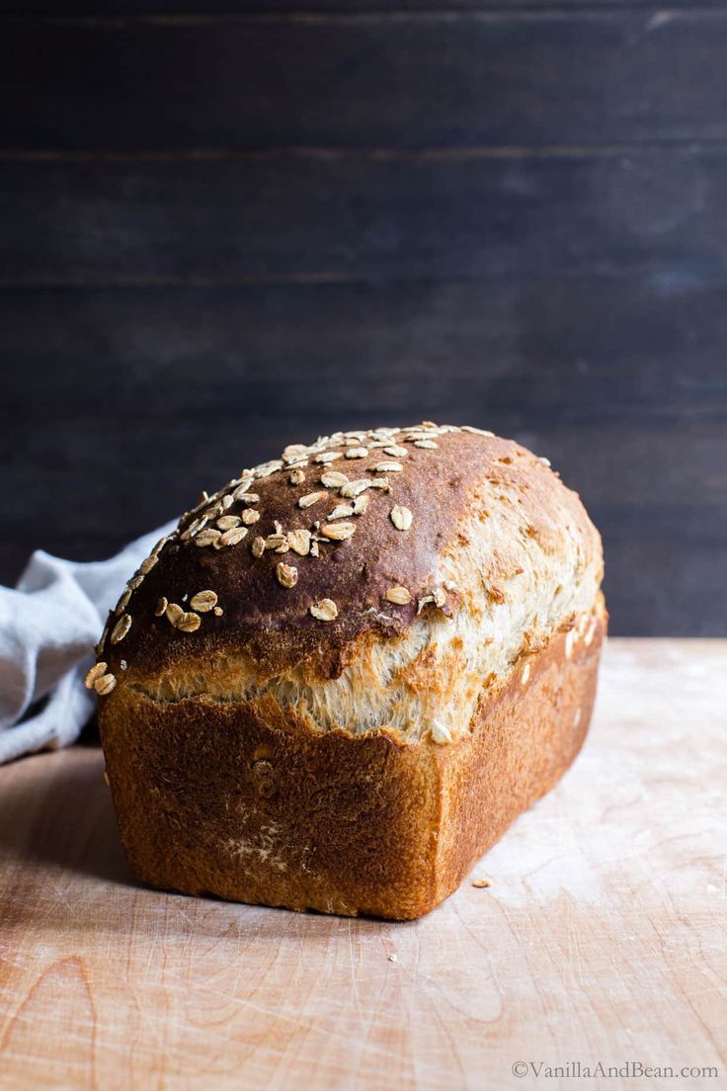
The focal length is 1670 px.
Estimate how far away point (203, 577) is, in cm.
55.3
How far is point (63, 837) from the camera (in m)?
0.612
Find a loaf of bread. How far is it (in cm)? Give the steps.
Location: (354, 671)
Edges: (130, 859), (571, 492)
Apparent size = sqrt((571 - 130)**2 + (859 - 492)**2) = 574 px
True size ~ 19.0 cm
Depth = focal length * true size / apparent size = 1670 * 19.0 / 574 = 55.3 cm
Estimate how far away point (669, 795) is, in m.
0.650
